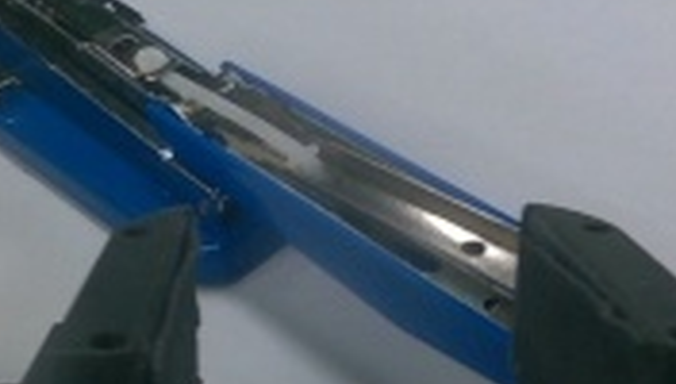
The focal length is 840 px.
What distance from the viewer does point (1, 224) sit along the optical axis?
20.2 cm

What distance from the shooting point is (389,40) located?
0.864 feet

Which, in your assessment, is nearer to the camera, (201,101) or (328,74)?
(201,101)

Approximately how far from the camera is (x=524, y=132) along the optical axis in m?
0.231

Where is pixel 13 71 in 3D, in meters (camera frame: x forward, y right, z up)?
(0.226, -0.090, 0.033)

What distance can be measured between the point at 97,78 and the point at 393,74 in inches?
3.47

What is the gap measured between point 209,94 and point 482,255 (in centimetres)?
7.6

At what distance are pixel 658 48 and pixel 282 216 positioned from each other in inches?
5.84

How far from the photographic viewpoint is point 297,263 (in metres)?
0.194

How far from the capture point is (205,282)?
0.187 metres

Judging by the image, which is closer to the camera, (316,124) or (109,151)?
(316,124)

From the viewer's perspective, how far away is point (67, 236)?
0.200 meters

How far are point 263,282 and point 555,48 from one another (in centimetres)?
12.7

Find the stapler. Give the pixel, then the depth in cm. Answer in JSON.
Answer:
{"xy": [240, 147], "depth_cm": 17.6}

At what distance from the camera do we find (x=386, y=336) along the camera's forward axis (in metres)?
0.180

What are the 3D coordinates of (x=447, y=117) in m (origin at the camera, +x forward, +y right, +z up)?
(0.235, 0.030, 0.021)

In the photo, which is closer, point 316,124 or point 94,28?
point 316,124

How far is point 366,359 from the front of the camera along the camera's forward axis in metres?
0.175
